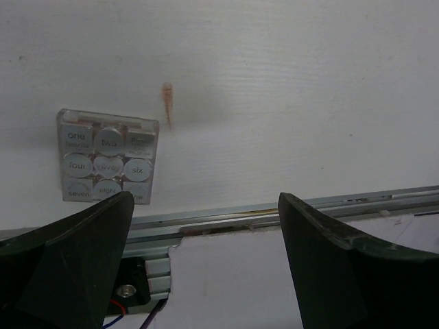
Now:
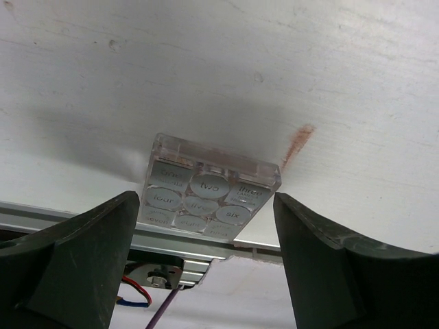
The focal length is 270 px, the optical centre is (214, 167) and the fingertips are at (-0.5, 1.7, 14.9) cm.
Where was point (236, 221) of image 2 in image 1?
[143, 177]
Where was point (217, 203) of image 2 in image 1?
[120, 160]
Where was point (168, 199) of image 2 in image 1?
[81, 165]
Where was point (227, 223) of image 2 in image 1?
[137, 182]
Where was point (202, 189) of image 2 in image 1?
[104, 147]
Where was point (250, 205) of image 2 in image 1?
[145, 155]
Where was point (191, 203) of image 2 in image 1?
[100, 164]
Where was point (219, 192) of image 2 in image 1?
[117, 146]
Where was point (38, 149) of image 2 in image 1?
out of view
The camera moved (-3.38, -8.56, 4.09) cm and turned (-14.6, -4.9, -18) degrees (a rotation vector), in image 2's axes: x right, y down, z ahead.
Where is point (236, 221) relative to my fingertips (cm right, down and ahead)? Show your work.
Same point in image 1: (143, 177)
Lens distortion: small
With the camera's turn undone = (143, 177) rotated by (14.6, 4.9, 18) degrees = (176, 89)
Shift in y = 89 - 221 = -132 px
Pixels from centre = 89 - 167 = -78 px
Depth = (focal length × move down - pixels from centre × move ahead) / shift = (270 × (-8.56) - (-78) × 4.09) / (-132) = (-2311.2 - (-319.02)) / (-132) = -1992.18 / (-132) = 15.1 cm
Right of the camera = (x - centre x) × depth / focal length = (236 - 214) × 15.1 / 270 = 1.2 cm
Down from the camera = (y - centre y) × depth / focal length = (221 - 167) × 15.1 / 270 = 3.0 cm
Offset = (right, down, depth) - fingertips = (1.2, 3.0, 15.1) - (-0.5, 1.7, 14.9) = (1.7, 1.3, 0.2) cm
Between the fingers? maybe
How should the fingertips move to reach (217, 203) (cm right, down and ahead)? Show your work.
Same point in image 1: (120, 160)
Lens distortion: small
With the camera's turn undone = (120, 160) rotated by (14.6, 4.9, 18) degrees = (159, 65)
Shift in y = 65 - 203 = -138 px
Pixels from centre = 65 - 167 = -102 px
Depth = (focal length × move down - pixels from centre × move ahead) / shift = (270 × (-8.56) - (-102) × 4.09) / (-138) = (-2311.2 - (-417.18)) / (-138) = -1894.02 / (-138) = 13.7 cm
Right of the camera = (x - centre x) × depth / focal length = (217 - 214) × 13.7 / 270 = 0.2 cm
Down from the camera = (y - centre y) × depth / focal length = (203 - 167) × 13.7 / 270 = 1.8 cm
Offset = (right, down, depth) - fingertips = (0.2, 1.8, 13.7) - (-0.5, 1.7, 14.9) = (0.7, 0.1, -1.2) cm
Between the fingers? yes
